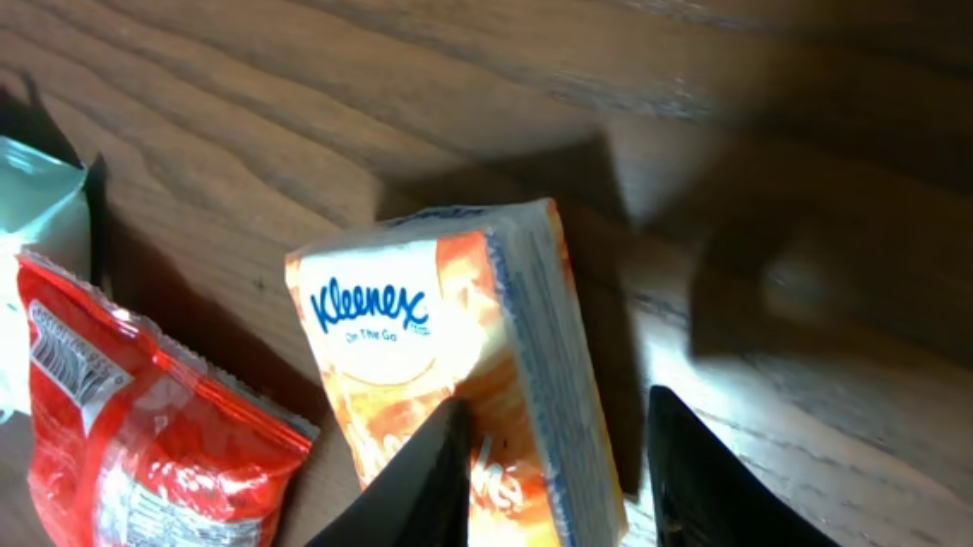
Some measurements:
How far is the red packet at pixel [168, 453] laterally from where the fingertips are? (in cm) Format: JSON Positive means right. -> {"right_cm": -10.2}
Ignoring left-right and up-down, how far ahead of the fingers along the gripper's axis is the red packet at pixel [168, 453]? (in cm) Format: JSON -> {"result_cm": 3.9}
